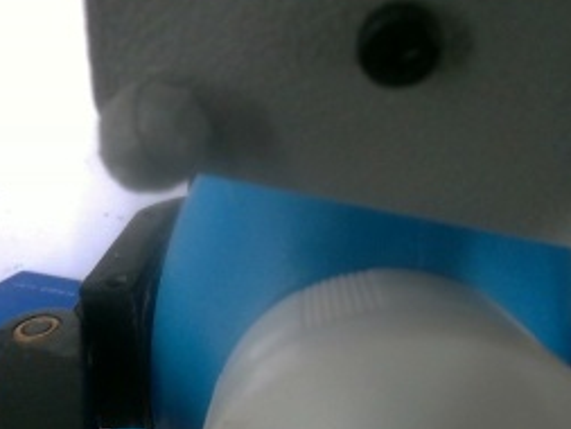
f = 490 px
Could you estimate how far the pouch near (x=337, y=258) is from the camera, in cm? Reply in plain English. It's about 7.3 cm away.
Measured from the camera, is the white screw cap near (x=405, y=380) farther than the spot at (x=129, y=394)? no
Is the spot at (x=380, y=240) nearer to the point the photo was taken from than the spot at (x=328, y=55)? no
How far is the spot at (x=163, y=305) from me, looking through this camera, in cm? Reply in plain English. Roughly 8.6 cm.
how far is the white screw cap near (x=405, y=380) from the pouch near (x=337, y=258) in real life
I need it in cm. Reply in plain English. Somewhere around 2.3 cm.
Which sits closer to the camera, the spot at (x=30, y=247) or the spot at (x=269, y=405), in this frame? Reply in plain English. The spot at (x=269, y=405) is in front.
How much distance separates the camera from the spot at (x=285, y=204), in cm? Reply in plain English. Approximately 7.6 cm.
